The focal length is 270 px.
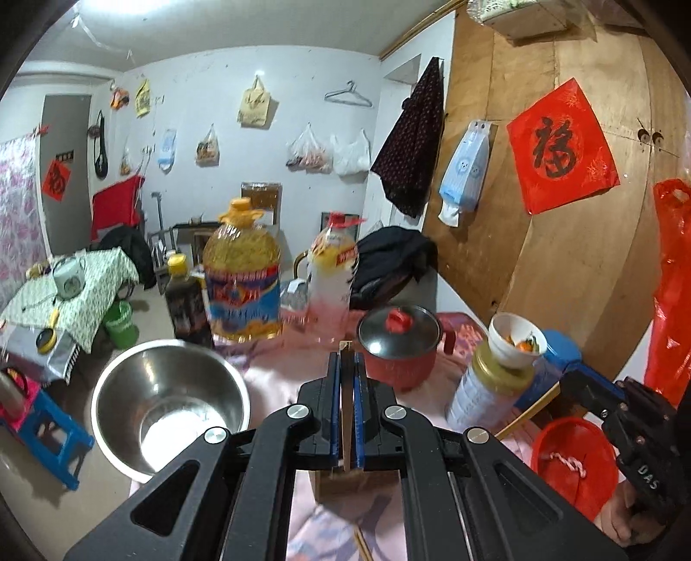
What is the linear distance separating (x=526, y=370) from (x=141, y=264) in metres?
2.544

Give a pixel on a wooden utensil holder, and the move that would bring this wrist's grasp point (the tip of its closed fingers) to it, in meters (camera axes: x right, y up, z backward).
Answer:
[356, 486], offset (0.015, -0.244, -0.181)

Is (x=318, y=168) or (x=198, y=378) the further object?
(x=318, y=168)

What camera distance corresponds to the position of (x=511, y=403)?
0.383 metres

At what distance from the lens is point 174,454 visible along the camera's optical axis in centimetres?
32.2

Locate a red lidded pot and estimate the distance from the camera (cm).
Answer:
(400,345), 47.6 cm

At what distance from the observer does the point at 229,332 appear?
53.9 cm

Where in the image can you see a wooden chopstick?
(346, 414)

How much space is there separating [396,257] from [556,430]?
824mm

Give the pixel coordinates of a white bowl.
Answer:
[516,341]

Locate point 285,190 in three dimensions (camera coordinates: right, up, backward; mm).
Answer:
(-569, 960, -2301)

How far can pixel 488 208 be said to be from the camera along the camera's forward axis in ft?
2.599

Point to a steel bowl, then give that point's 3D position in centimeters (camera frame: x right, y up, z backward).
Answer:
[169, 401], at (-34.2, -20.9, -39.7)

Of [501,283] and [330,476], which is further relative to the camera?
[501,283]

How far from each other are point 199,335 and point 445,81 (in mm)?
1402

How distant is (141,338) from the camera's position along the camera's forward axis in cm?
145.3

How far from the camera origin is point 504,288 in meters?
0.733

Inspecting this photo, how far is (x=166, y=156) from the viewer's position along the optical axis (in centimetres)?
184.0

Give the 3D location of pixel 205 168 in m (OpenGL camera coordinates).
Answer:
(-1.311, 1.164, -2.014)

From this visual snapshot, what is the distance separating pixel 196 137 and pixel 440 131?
2091mm

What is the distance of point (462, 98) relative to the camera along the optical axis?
821 millimetres

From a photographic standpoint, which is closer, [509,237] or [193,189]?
[509,237]

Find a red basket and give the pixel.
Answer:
[575,458]
